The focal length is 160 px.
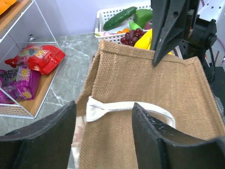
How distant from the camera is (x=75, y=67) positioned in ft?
2.148

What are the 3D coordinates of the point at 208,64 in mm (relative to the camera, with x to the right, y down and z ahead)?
(327, -68, 550)

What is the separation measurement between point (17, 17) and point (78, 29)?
397mm

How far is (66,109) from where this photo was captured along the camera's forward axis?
118 millimetres

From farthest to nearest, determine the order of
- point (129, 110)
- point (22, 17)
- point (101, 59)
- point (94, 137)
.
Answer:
point (22, 17), point (129, 110), point (94, 137), point (101, 59)

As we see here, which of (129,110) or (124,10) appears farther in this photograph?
(124,10)

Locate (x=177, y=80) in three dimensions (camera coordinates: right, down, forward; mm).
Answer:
(123, -8, 305)

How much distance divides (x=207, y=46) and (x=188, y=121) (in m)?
0.290

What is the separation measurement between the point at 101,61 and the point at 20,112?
18.45 inches

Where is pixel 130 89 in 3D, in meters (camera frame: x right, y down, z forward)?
(0.026, 0.007, 0.240)

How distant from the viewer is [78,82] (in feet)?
1.971

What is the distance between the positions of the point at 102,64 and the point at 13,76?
472mm

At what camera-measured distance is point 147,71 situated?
0.837 ft

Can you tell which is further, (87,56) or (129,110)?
(87,56)

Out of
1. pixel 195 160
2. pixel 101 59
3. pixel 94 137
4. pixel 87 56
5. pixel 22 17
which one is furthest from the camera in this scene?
pixel 22 17

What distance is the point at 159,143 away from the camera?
0.212 feet

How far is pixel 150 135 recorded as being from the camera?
0.079 metres

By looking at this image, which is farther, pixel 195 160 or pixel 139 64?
pixel 139 64

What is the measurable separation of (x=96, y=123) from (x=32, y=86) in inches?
16.22

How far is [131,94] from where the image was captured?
245mm

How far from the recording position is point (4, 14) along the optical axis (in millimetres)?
464

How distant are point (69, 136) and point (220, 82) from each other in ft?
1.752

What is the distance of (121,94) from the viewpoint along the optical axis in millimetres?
230
